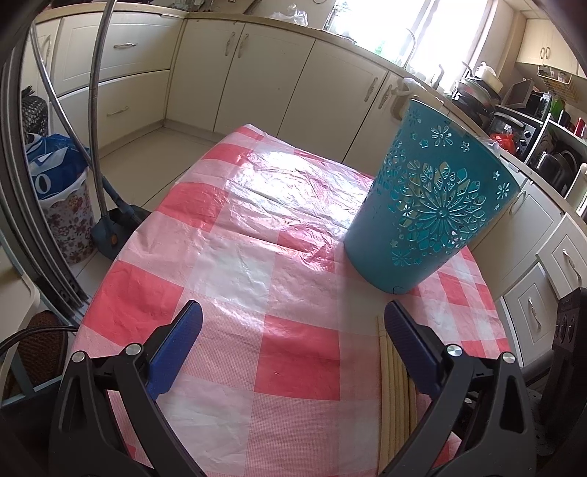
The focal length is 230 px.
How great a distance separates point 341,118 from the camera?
3.211ft

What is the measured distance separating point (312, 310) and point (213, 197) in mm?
136

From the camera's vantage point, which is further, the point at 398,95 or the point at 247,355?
the point at 398,95

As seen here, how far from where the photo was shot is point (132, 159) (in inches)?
34.16

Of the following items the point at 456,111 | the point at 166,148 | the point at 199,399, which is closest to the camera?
the point at 199,399

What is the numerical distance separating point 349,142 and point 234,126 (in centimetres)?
62.4

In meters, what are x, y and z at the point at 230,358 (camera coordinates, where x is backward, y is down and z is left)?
(-0.115, 0.069, 0.036)

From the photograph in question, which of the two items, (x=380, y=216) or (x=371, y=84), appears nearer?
(x=380, y=216)

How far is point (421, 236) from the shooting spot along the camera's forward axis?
15.5cm

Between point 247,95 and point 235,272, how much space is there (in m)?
1.134

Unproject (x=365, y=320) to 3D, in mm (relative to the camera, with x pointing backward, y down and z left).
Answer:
(-172, 67, -61)

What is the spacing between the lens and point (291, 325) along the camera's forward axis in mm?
146

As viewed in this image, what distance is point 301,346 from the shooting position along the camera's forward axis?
5.40 inches

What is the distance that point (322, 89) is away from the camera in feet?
2.958

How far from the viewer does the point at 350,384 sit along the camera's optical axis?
0.127 metres

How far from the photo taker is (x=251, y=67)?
875mm

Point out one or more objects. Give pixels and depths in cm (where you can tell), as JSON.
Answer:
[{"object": "bin", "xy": [422, 206], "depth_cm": 14.5}, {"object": "blue bag", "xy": [62, 184]}, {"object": "chopsticks", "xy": [389, 367], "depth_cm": 14.4}]

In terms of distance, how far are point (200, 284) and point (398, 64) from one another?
1.731 metres
